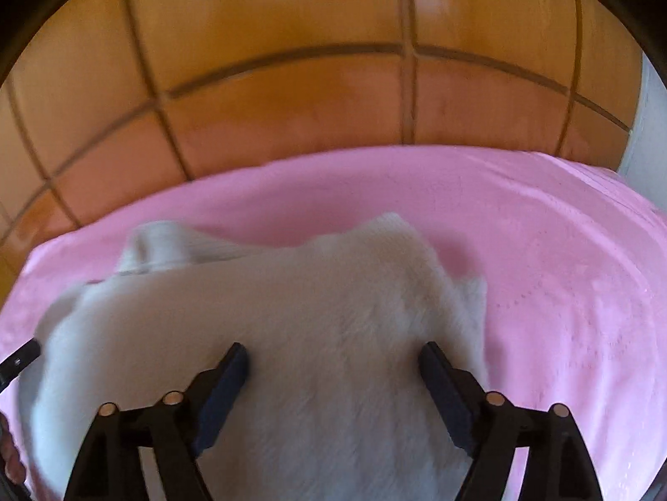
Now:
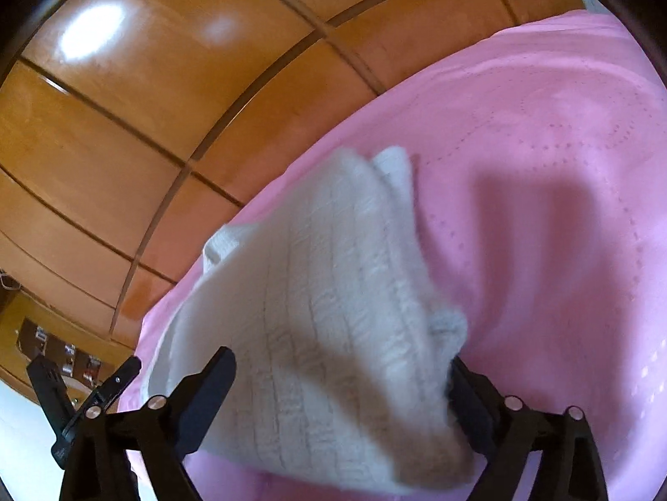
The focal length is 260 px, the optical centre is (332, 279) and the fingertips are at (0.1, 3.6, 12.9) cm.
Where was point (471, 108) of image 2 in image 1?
[521, 246]
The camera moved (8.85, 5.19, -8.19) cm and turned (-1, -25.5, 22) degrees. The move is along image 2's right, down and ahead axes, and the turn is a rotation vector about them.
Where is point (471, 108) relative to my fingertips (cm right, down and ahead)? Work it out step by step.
In image 1: (521, 246)
Lens distortion: large, but it mostly cancels out here
Corrected for the turn = (521, 246) rotated by (1, 25.5, -22) degrees = (751, 73)
Shift in x = 751 - 471 = 280 px
Pixels from centre = 751 - 332 = 419 px
Depth = (focal length × move right - pixels from centre × move ahead) / shift = (260 × 8.85 - 419 × (-8.19)) / 280 = (2301 - (-3431.61)) / 280 = 5732.61 / 280 = 20.5 cm
Right of the camera ≈ 14.9 cm
Down from the camera ≈ -18.4 cm
Offset = (right, down, depth) - fingertips = (14.9, -18.4, 20.5) - (0.1, 3.6, 12.9) = (14.8, -22.0, 7.6) cm
Between the fingers? no
